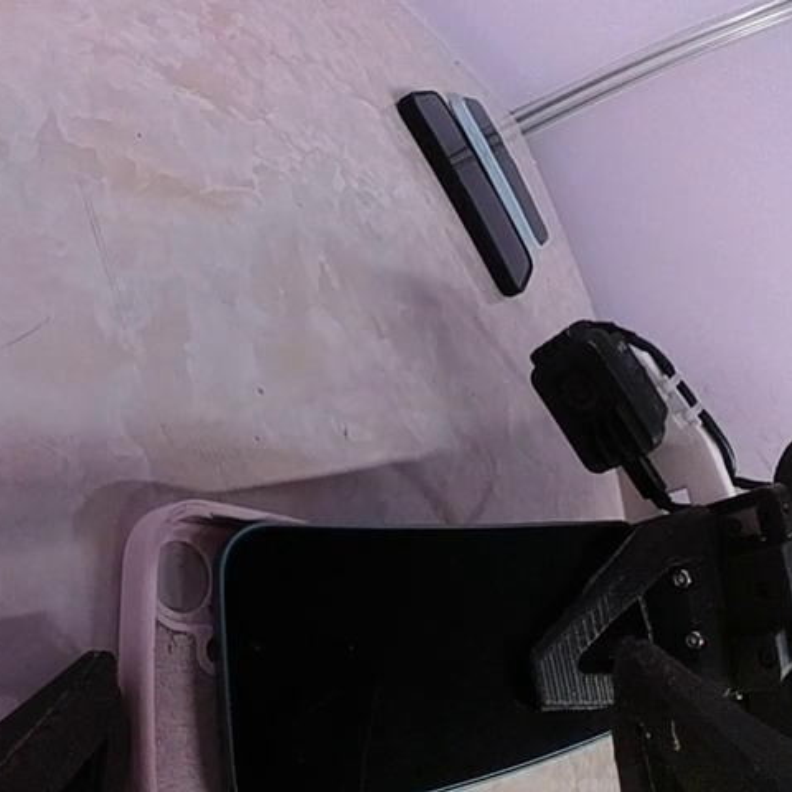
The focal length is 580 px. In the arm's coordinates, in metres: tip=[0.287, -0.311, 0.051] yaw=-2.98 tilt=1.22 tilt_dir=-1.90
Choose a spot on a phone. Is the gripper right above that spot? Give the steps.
Phone: at (441, 139)
Spot straight below the gripper: (254, 686)
Error right in the picture ≈ 0.121 m
Error up in the picture ≈ 0.308 m
Picture right, in the arm's axes = (cos(yaw), sin(yaw)) = (cos(-2.98), sin(-2.98)) = (-0.987, -0.161)
Picture up, in the arm's axes = (-sin(yaw), cos(yaw)) = (0.161, -0.987)
Move = error right · picture right + error up · picture up = 0.121 · (-0.987, -0.161) + 0.308 · (0.161, -0.987) = (-0.070, -0.323) m
Goal = tip + move = (0.287, -0.311) + (-0.070, -0.323) = (0.217, -0.634) m
Length of the move = √((-0.070)² + (-0.323)²) = 0.330 m
Lined up (within 0.02 m)? 0.330 ≥ 0.02, so no
